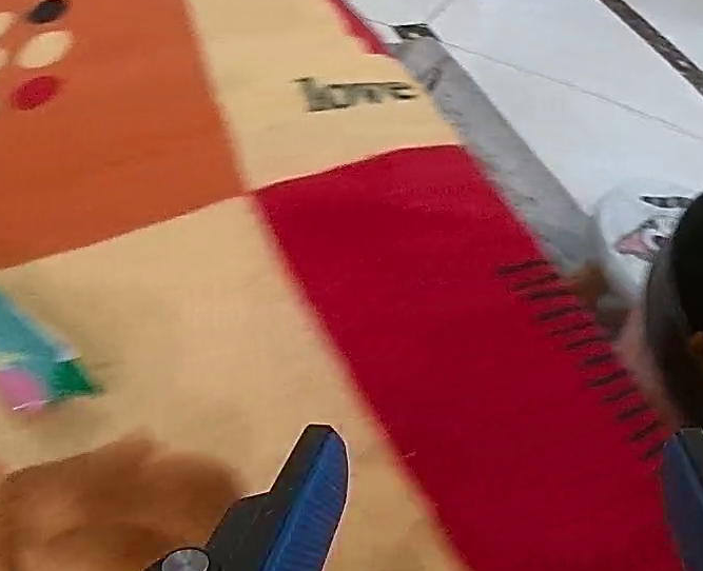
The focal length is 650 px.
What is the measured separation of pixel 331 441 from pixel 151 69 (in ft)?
0.86

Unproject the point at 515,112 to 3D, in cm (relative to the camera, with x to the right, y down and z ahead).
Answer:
(29.4, -32.1, 113.8)

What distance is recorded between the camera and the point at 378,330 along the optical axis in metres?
0.22

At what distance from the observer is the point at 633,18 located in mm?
1453

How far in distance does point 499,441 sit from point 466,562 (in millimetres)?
41

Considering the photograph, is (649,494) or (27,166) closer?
(649,494)

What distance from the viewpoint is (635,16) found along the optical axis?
4.805 feet

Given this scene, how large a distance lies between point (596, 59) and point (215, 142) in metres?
1.25

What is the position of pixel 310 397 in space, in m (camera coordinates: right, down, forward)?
(-0.014, 0.035, 0.205)

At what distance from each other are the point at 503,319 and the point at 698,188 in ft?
3.33

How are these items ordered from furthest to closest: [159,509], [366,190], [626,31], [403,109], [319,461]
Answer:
[626,31], [403,109], [366,190], [159,509], [319,461]

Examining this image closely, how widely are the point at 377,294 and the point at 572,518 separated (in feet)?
0.33

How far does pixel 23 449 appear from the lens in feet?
0.62

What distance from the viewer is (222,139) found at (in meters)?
0.28

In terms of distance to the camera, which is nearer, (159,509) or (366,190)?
(159,509)

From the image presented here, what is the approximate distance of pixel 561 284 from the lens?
0.24 meters

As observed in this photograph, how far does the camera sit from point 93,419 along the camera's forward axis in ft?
0.64

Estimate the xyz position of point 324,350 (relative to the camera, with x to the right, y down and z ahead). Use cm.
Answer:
(-0.9, 2.1, 21.6)

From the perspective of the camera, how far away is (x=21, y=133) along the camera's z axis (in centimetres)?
28.0

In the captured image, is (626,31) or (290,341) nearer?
(290,341)

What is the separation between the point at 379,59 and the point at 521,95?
0.94 m

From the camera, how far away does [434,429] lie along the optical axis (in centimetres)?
19.8

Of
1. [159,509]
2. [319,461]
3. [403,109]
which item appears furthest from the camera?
[403,109]
